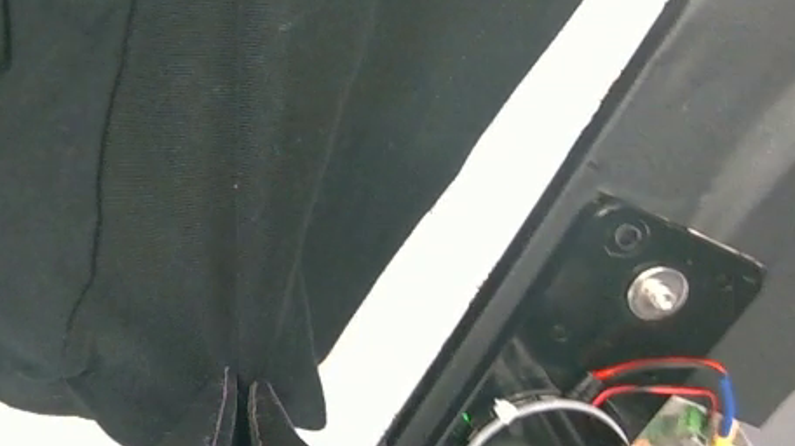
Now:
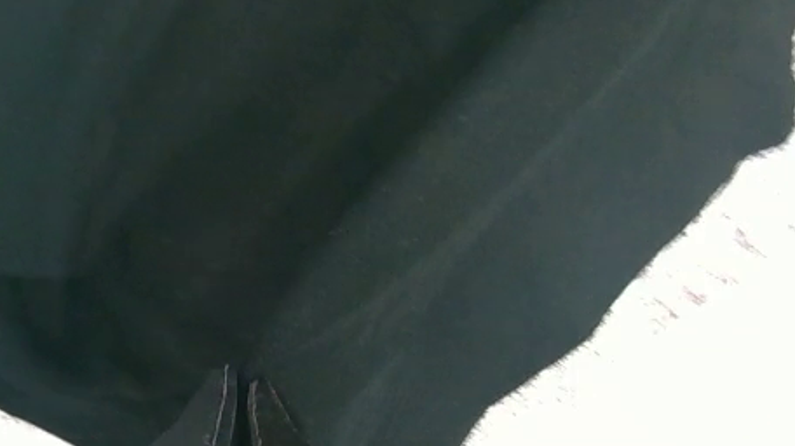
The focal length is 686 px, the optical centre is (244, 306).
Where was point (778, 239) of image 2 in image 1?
out of view
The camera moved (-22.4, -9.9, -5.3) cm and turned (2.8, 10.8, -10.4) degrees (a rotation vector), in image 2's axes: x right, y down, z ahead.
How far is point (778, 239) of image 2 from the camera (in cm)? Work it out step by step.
Same point in image 1: out of view, so can't triangulate
Depth by eye ≈ 24.4 cm
